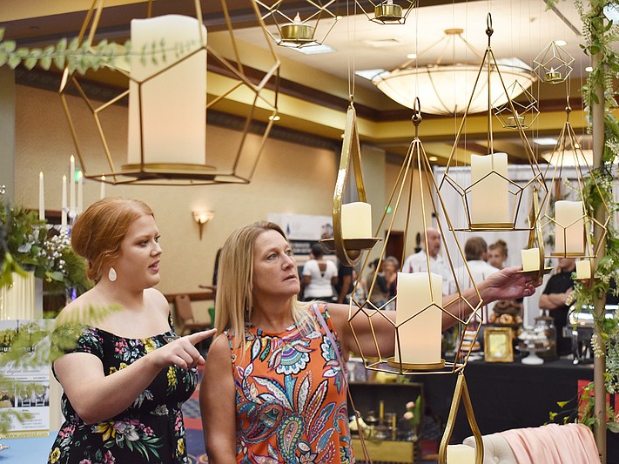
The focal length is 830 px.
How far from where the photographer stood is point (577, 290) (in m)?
2.32

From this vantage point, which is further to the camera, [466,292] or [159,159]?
[466,292]

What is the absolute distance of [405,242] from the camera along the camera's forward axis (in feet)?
5.34

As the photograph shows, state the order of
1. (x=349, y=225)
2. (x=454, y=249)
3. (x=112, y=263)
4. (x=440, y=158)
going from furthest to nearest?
(x=440, y=158) → (x=454, y=249) → (x=112, y=263) → (x=349, y=225)

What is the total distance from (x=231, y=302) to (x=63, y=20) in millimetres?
4344

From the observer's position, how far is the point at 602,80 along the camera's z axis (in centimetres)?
222

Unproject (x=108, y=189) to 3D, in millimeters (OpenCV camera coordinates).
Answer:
(-2353, -499, 9677)

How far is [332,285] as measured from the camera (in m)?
11.3

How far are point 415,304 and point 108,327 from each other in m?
0.77

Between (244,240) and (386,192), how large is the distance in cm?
1261

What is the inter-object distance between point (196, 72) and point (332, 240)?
33.4 inches

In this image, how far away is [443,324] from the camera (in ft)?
7.14

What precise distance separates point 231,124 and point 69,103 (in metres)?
2.78

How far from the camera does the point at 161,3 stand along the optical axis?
530 centimetres

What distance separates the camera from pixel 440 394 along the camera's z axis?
5.46m

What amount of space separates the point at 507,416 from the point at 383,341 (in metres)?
3.29

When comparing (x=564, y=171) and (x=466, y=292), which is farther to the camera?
(x=564, y=171)

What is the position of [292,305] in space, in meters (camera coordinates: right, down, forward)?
(-0.04, 0.20, 2.22)

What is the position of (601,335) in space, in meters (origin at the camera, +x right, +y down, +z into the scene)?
(0.79, 0.28, 2.27)

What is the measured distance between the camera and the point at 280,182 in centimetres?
1234

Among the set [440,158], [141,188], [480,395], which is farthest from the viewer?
[440,158]

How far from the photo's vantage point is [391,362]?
1486 mm

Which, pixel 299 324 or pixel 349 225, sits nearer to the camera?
pixel 349 225
